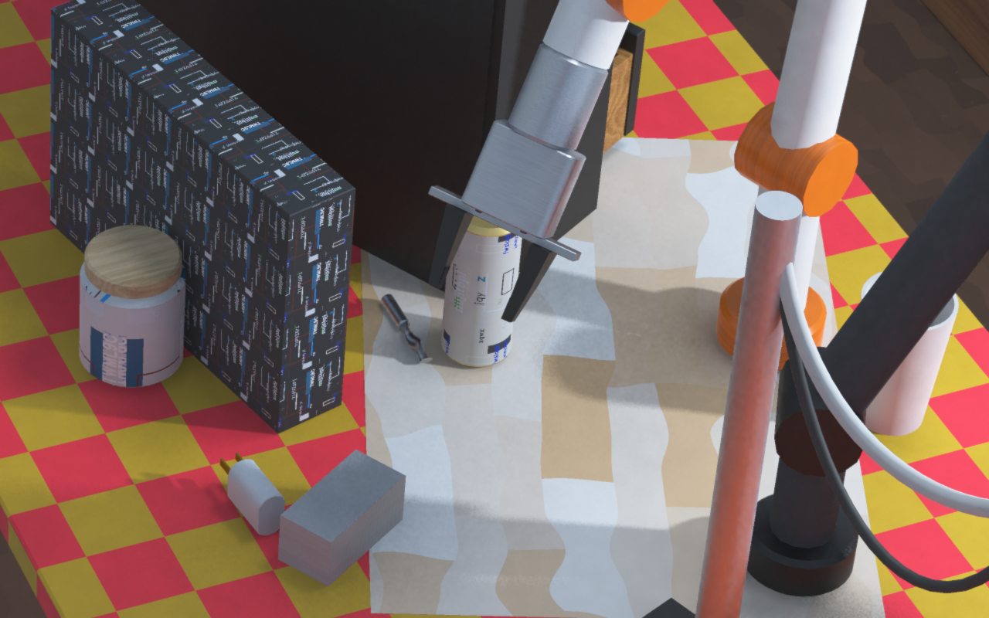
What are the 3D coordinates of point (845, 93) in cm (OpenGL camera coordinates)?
(41.2, 25.2, -477.2)

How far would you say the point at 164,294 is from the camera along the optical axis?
2959mm

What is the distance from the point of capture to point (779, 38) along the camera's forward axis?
484.8 cm

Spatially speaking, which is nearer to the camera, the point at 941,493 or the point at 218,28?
the point at 941,493

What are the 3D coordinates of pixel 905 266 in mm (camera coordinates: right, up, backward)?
(274, 29, -2718)

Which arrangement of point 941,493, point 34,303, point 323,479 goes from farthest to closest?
point 34,303 > point 323,479 > point 941,493

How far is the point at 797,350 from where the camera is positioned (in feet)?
8.489

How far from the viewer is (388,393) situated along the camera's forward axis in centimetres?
302.2

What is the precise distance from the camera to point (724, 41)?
340.0cm

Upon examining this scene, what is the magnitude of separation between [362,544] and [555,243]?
0.962ft

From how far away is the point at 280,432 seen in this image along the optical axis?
297.9cm

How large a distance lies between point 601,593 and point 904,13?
215.0cm

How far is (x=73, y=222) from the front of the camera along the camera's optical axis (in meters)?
3.117

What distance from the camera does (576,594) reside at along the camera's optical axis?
9.418ft

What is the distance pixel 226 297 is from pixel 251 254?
64 mm

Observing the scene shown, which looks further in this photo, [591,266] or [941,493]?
[591,266]

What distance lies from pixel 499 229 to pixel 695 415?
20.9 centimetres
